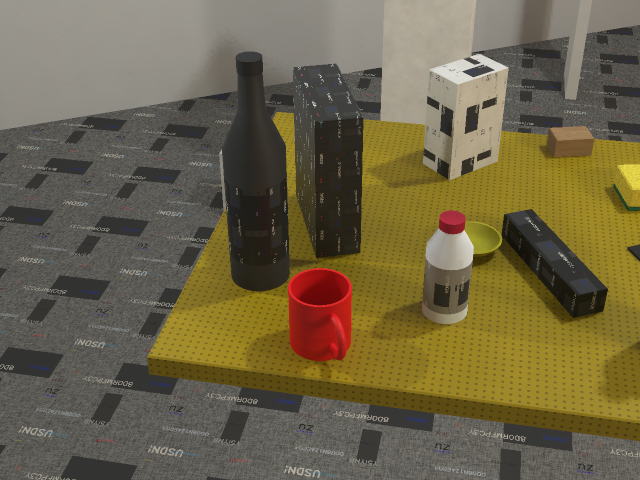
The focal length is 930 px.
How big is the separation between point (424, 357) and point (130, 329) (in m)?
1.615

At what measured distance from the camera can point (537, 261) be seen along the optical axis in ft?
3.906

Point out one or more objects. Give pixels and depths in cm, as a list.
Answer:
- bottle [447,270]: 107.8 cm
- mug [320,322]: 103.7 cm

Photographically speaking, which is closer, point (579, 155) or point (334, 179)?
point (334, 179)

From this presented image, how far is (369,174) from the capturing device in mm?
1417

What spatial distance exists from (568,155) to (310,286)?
0.570 metres

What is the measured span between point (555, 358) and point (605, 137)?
8.371ft

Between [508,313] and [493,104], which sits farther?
[493,104]

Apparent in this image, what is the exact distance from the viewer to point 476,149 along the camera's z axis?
1402 mm

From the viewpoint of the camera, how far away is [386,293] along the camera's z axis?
3.849 ft

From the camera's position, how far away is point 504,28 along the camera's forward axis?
4.091m

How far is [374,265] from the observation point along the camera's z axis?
4.012 feet

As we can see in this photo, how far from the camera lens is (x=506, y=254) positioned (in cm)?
124.1

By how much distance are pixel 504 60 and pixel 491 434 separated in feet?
7.286

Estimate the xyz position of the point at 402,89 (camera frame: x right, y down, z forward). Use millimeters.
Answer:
(233, -425, 2627)

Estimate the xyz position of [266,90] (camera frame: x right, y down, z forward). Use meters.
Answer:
(-0.218, -0.609, 3.794)

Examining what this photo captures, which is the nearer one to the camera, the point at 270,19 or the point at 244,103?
the point at 244,103

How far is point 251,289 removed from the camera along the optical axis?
1178mm
